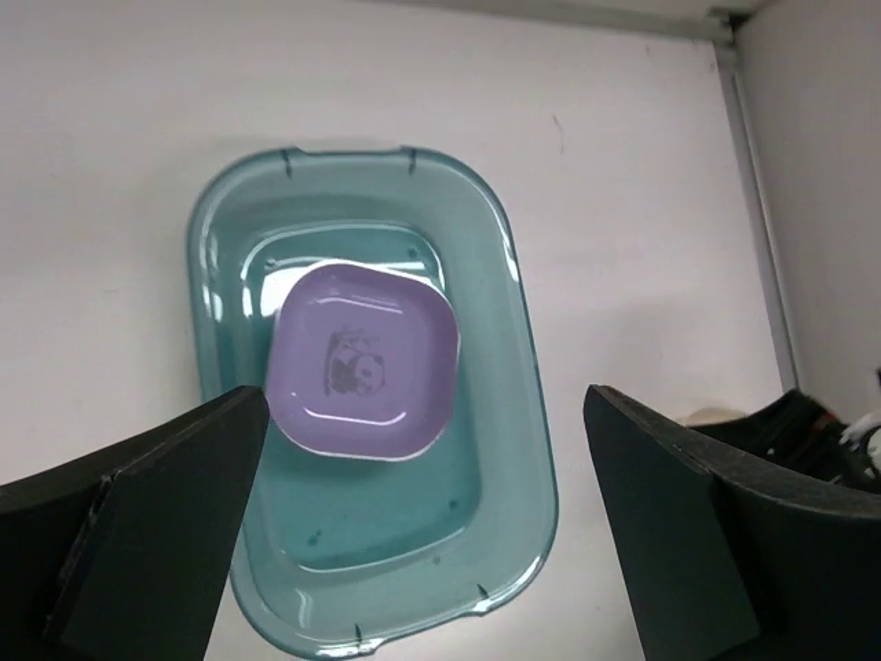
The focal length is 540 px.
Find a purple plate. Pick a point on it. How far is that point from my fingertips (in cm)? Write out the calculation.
Where the fingertips would meet: at (423, 397), depth: about 14.9 cm
Purple plate: at (365, 343), depth: about 44.0 cm
Ahead = object depth - fingertip depth = 44.0 - 14.9 = 29.1 cm
Right of the fingertips: about -5.9 cm
Down from the fingertips: about -1.2 cm
Total distance = sqrt(ahead^2 + right^2 + down^2) = sqrt(29.1^2 + (-5.9)^2 + (-1.2)^2) = 29.7 cm
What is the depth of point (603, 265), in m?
0.582
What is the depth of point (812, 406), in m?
0.409
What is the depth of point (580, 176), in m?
0.587
